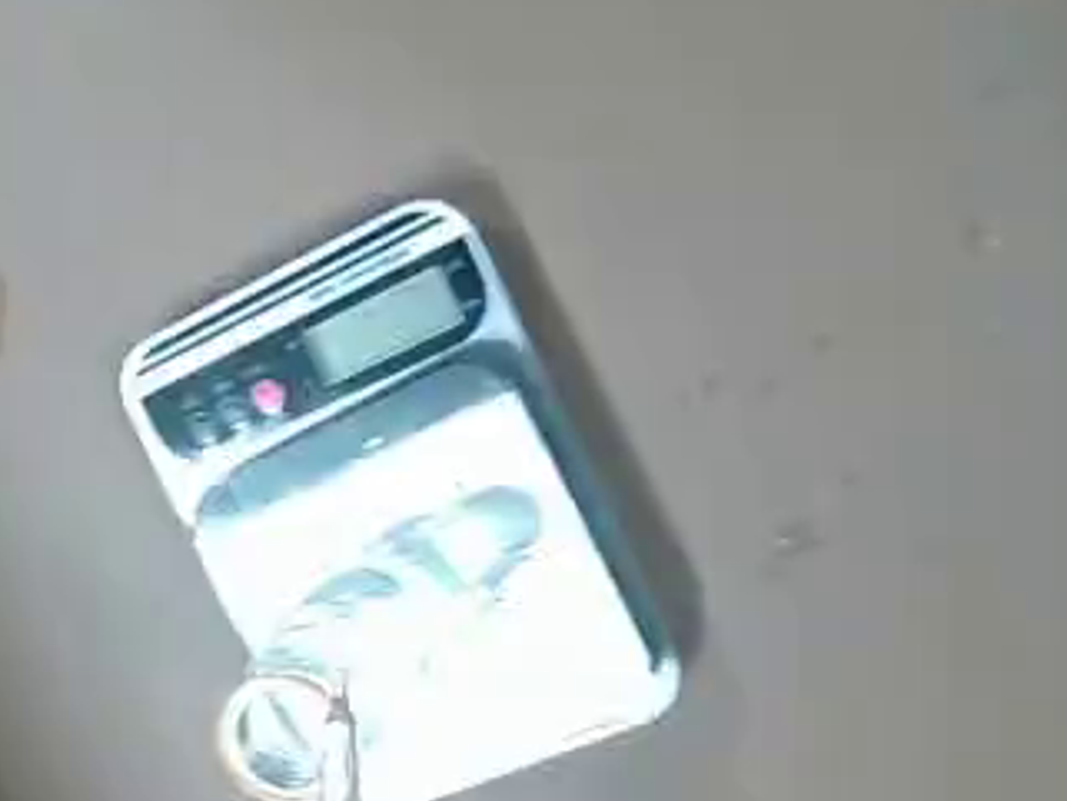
Planning a pinch grasp on the electronic balance: how wide is it? No need to be exact.
Answer:
About 15 cm
The length of the electronic balance is what? No need to be exact.
Answer:
About 21 cm
How far off is the electronic balance from whoever took this picture? No need to be exact.
Answer:
About 46 cm
